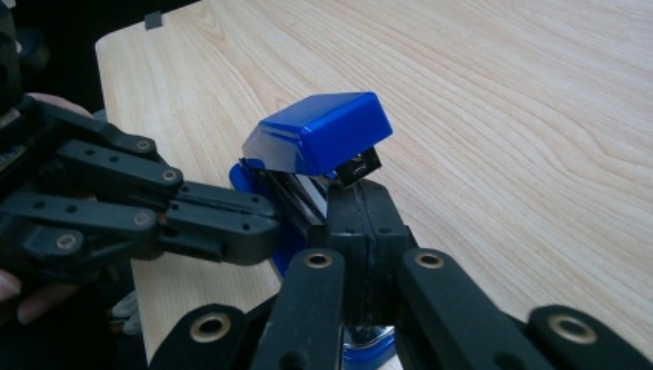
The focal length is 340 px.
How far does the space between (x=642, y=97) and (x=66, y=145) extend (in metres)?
0.307

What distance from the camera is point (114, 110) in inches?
11.38

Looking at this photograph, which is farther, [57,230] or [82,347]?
[82,347]

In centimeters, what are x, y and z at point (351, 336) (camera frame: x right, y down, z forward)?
(0.9, 5.3, 11.7)

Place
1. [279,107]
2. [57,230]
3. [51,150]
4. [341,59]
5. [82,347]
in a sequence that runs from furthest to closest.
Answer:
[341,59] > [279,107] > [82,347] > [51,150] > [57,230]

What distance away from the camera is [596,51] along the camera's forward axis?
0.240 metres

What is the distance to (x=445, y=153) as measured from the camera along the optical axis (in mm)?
199

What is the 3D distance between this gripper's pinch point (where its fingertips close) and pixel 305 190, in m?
0.041

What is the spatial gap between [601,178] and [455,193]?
74mm

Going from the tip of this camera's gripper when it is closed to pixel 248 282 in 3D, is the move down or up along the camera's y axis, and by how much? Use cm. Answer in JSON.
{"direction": "down", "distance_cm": 4.1}

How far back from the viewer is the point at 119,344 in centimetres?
23.0

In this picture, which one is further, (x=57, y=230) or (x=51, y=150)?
(x=51, y=150)

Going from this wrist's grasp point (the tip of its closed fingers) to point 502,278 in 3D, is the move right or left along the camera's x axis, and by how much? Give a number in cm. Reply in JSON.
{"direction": "right", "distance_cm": 6.9}

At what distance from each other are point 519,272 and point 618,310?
0.115 feet

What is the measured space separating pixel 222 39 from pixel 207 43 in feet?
0.055

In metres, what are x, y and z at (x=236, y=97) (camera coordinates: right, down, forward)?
(-0.073, -0.071, 0.274)

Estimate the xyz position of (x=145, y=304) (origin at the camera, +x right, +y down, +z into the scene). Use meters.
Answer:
(-0.088, 0.059, 0.163)

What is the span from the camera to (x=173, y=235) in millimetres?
123

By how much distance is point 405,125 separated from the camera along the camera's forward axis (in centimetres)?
22.0

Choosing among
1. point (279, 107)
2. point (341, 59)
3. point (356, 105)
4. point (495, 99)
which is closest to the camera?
point (356, 105)

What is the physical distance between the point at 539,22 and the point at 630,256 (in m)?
0.220

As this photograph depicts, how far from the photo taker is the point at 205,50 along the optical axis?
341 millimetres

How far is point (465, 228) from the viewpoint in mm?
164

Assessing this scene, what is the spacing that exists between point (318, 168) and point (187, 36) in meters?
0.365

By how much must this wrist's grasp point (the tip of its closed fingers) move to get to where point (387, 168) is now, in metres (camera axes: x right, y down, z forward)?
(0.027, -0.016, 0.085)

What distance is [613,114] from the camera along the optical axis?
198mm

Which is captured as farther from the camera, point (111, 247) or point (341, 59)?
point (341, 59)
